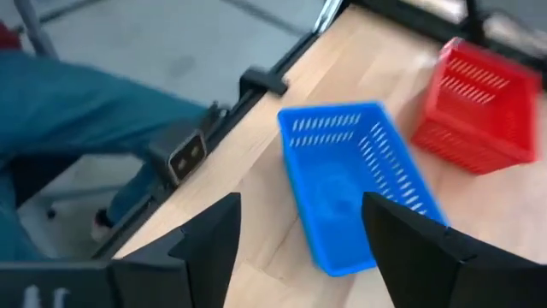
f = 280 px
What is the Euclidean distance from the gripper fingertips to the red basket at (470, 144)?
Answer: Approx. 26.1 cm.
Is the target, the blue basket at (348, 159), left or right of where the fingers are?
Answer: Right.
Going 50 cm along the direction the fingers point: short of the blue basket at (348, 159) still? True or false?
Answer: False.
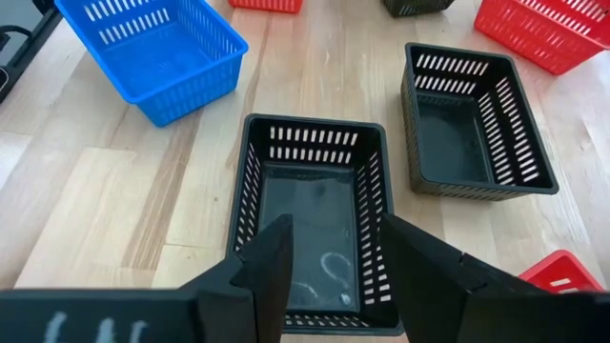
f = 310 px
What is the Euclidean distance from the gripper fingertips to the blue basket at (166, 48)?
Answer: Approx. 31.9 cm.
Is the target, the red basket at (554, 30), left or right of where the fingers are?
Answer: Right.
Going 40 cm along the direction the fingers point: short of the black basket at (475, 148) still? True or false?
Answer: False.
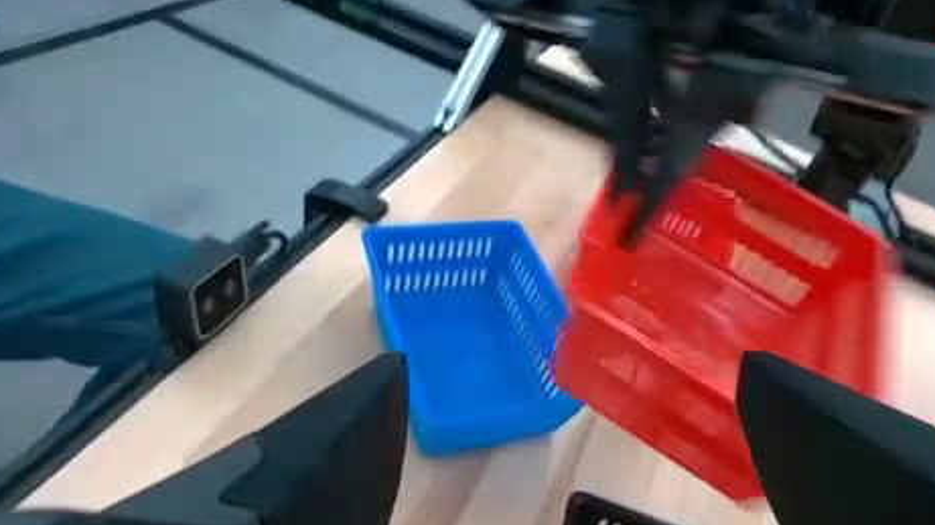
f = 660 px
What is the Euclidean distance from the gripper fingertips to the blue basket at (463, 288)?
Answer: Approx. 36.4 cm.
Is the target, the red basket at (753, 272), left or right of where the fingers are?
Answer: Right.
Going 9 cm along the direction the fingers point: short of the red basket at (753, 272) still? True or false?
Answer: True.
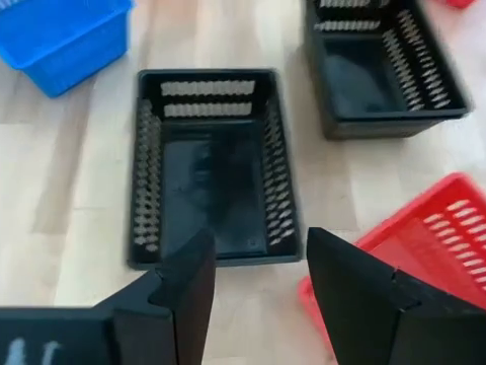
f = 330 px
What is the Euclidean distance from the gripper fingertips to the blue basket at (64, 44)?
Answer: Approx. 24.0 cm.
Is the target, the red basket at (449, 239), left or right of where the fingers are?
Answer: Right.
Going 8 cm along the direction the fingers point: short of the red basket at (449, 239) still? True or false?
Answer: True.
